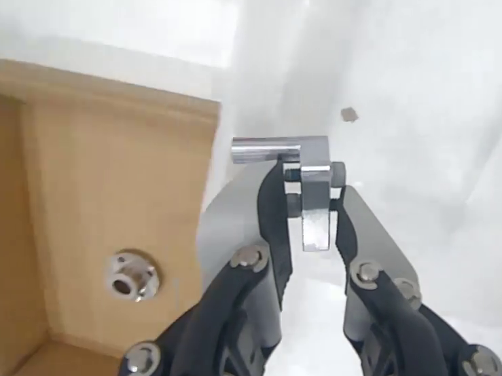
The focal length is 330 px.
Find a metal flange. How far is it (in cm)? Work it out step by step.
Pixel: (132, 275)
Opposite edges: (109, 270), (160, 280)
Apparent size = sqrt((160 - 109)^2 + (280 - 270)^2) = 52 px
Actual size: about 5.3 cm
Distance from the camera = focal length * actual size / apparent size = 330 * 5.3 / 52 = 33.6 cm
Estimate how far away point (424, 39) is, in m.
0.223
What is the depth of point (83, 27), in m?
0.238
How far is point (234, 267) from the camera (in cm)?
9.4
